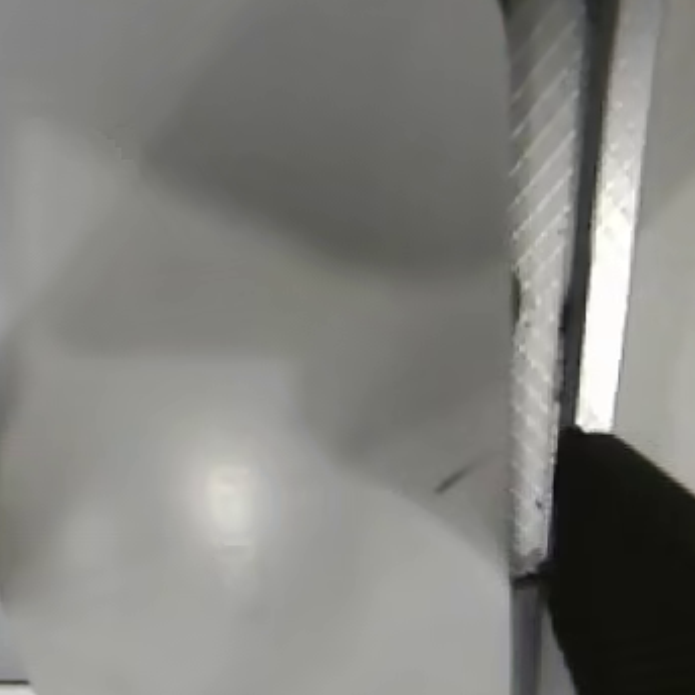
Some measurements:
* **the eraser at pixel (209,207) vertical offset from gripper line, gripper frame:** Up by 39 mm
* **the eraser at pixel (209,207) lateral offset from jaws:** Left by 5 mm
